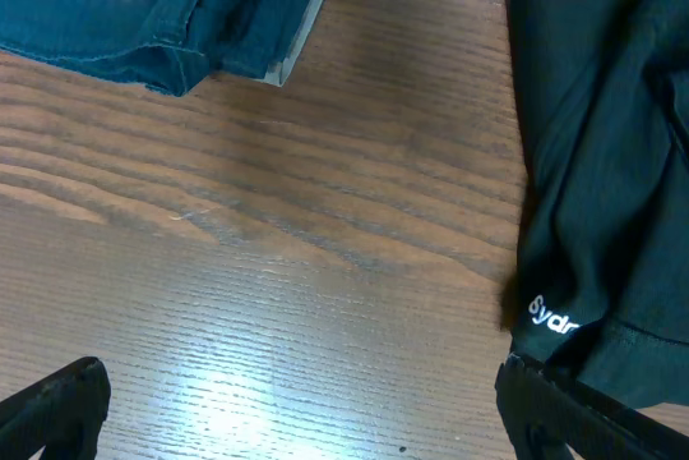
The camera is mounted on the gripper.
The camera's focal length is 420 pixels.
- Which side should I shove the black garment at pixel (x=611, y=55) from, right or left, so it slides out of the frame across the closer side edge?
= left
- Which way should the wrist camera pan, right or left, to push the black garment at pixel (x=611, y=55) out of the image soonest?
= left
